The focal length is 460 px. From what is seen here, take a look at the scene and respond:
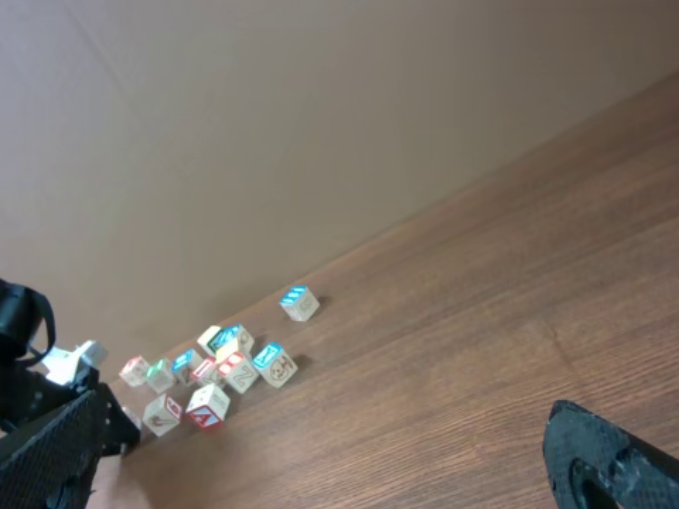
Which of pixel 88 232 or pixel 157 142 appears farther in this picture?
pixel 88 232

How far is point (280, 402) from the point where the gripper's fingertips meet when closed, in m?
0.368

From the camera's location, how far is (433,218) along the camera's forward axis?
0.584 meters

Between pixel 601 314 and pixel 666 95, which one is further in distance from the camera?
pixel 666 95

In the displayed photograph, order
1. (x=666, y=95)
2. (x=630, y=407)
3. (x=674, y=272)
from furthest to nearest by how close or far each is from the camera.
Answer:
(x=666, y=95)
(x=674, y=272)
(x=630, y=407)

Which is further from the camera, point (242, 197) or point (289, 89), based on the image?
point (242, 197)

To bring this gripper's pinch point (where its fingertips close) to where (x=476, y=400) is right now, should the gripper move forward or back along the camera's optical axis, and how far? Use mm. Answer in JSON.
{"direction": "forward", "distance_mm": 225}

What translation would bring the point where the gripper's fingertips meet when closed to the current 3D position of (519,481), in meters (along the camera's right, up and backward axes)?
(0.104, -0.093, -0.164)

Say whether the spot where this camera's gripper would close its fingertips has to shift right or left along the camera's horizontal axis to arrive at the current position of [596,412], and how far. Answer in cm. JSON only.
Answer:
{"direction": "right", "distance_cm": 15.1}

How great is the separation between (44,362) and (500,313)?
0.487 meters

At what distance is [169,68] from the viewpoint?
0.538 m

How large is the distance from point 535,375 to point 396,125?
0.362 metres

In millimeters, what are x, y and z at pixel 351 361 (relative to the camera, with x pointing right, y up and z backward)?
(11, -101, -433)

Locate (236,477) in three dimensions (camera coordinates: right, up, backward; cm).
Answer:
(-8.8, -19.1, -38.8)

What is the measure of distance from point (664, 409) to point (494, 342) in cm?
12.0

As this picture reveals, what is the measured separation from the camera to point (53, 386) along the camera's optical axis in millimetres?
440

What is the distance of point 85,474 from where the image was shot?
0.286 feet

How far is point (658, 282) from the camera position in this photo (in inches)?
12.51

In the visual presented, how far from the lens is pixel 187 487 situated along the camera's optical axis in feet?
1.354

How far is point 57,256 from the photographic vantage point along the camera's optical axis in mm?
646

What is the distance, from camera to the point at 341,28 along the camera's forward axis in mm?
523

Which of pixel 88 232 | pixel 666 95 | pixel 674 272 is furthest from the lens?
pixel 88 232

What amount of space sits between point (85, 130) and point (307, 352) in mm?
398

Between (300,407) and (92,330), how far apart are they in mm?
453

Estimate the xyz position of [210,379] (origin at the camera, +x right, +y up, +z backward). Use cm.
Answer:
(-14.5, -14.0, -50.7)

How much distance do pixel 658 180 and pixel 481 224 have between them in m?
0.163

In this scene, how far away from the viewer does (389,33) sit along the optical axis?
1.726ft
